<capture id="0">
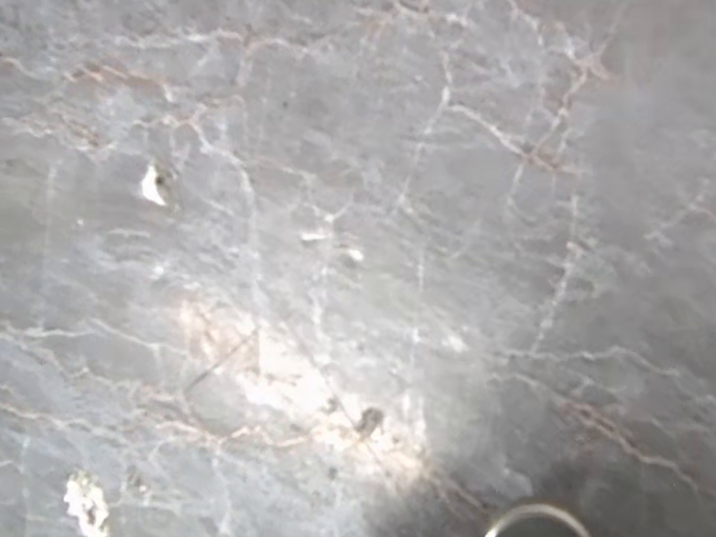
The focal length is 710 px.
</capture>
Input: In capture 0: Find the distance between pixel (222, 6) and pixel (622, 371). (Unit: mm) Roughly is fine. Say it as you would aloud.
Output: seventy-six millimetres
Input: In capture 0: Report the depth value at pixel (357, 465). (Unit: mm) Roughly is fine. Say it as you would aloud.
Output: one hundred eight millimetres
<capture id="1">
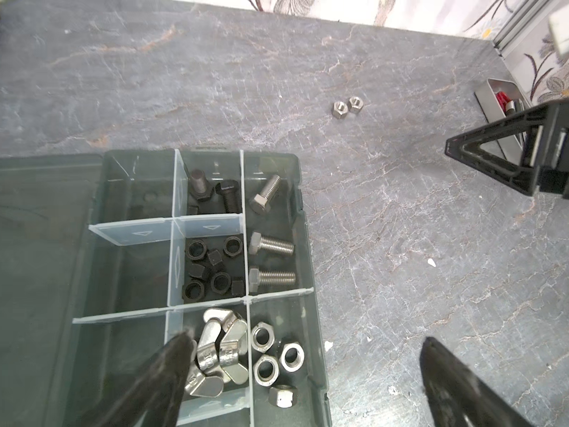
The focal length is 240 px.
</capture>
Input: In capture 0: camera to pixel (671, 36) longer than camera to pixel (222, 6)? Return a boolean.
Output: false
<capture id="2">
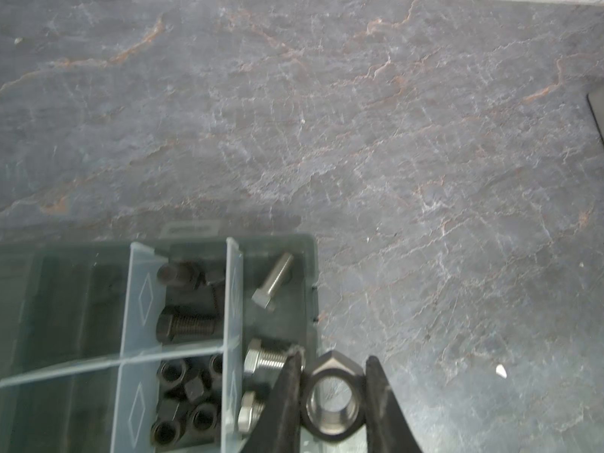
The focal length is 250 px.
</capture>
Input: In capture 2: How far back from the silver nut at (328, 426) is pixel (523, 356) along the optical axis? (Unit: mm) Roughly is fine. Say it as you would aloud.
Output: one hundred forty-nine millimetres
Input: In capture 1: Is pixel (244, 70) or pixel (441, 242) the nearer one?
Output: pixel (441, 242)
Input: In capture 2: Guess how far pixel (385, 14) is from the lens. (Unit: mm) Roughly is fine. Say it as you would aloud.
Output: three hundred forty millimetres
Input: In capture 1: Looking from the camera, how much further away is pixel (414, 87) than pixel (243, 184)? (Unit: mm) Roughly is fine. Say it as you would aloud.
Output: one hundred ninety-six millimetres
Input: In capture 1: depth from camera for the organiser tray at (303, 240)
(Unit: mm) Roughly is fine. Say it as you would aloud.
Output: two hundred fifty-five millimetres
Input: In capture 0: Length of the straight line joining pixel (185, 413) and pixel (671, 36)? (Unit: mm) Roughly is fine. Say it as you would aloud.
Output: eighty-nine millimetres
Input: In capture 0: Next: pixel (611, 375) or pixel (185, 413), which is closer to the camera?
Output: pixel (611, 375)
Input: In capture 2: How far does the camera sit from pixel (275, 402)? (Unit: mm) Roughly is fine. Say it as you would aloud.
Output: seventy-one millimetres
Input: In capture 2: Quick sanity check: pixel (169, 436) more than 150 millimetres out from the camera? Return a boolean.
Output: true
